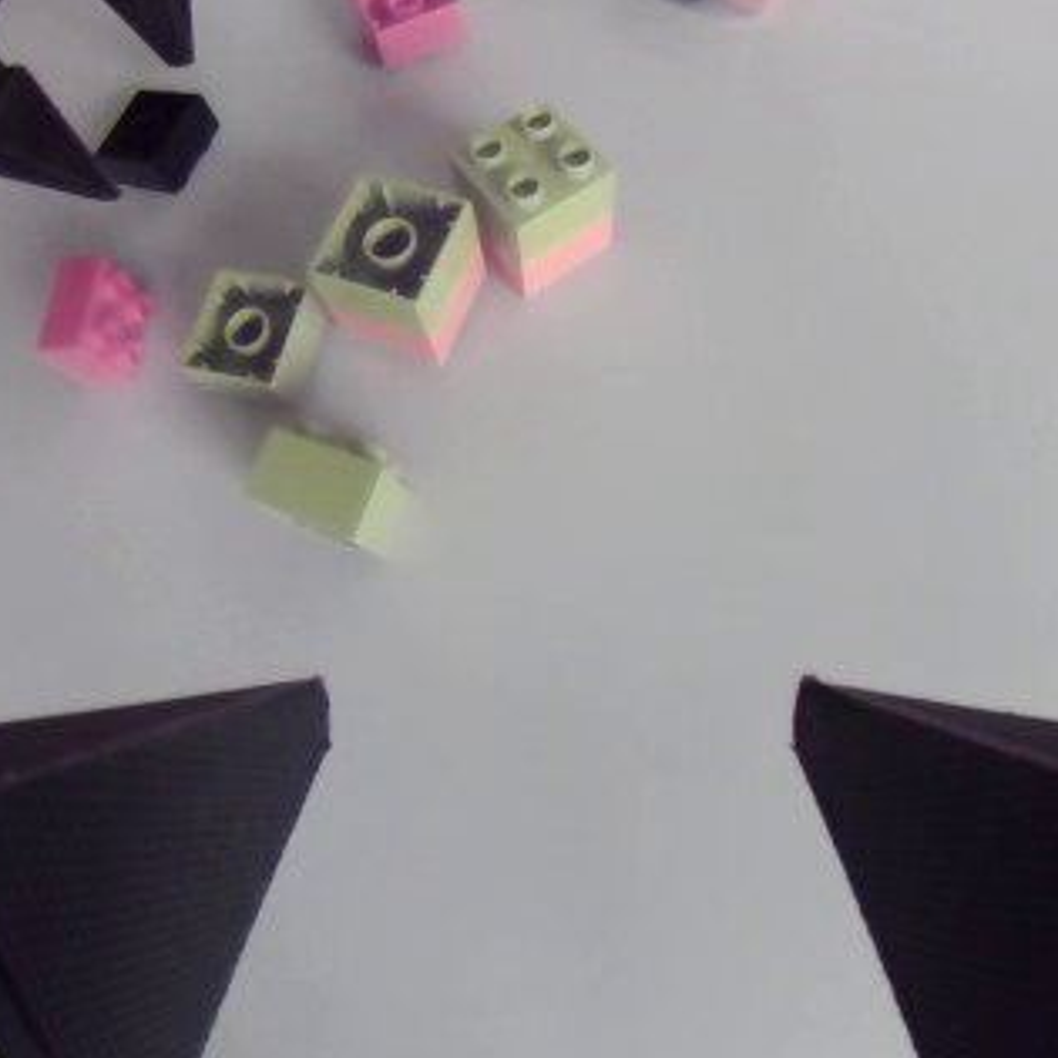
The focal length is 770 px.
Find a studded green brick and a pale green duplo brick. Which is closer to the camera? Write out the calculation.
Studded green brick: at (253, 340), depth ≈ 19.6 cm
Pale green duplo brick: at (327, 488), depth ≈ 17.3 cm
Comparison: 17.3 < 19.6
Closer to the camera: pale green duplo brick
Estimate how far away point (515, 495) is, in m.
0.204
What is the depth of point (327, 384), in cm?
21.1
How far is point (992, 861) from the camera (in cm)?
5.6
